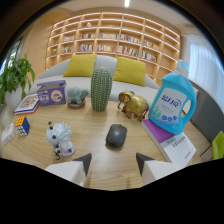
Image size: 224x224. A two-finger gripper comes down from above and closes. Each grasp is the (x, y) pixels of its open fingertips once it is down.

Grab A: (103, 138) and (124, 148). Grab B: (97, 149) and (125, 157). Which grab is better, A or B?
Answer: A

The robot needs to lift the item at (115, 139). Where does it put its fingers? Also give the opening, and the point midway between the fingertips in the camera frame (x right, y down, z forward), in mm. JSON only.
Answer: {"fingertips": [[104, 133], [128, 140]], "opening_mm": 78, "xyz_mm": [13, 76, 267]}

